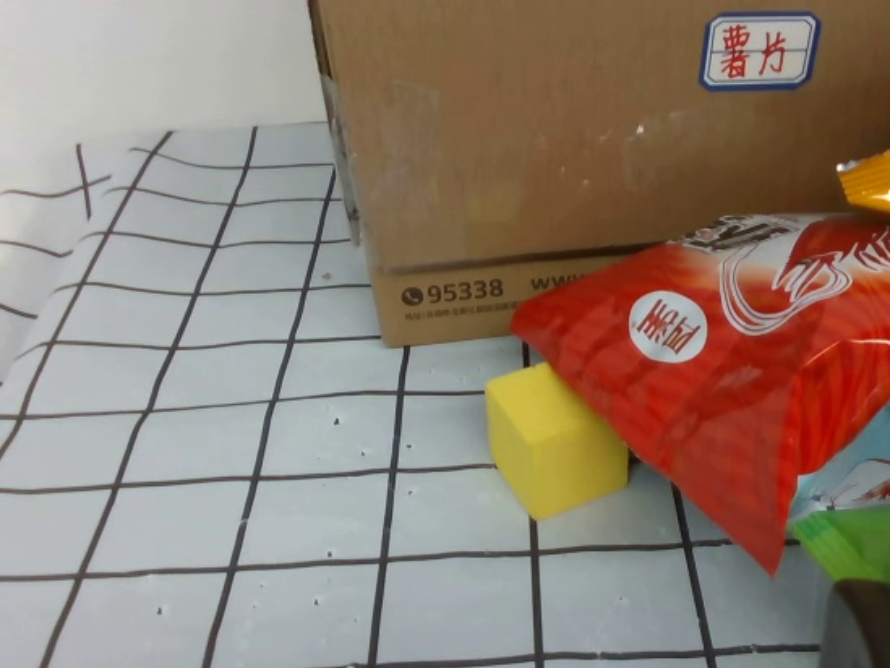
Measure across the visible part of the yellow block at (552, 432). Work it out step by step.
Physical span ≈ 4.6 cm
Opposite edges: (528, 369), (580, 505)
Span in the image = √((580 - 528)² + (505 - 369)²) = 146 px
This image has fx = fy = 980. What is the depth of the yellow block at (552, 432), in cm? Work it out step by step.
Depth = focal length · physical span / span in the image = 980 · 4.6 / 146 = 30.9 cm
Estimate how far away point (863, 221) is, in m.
0.279
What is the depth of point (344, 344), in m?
0.389
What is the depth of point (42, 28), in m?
0.513
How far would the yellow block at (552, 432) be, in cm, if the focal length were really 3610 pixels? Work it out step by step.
Depth = focal length · physical span / span in the image = 3610 · 4.6 / 146 = 113.7 cm
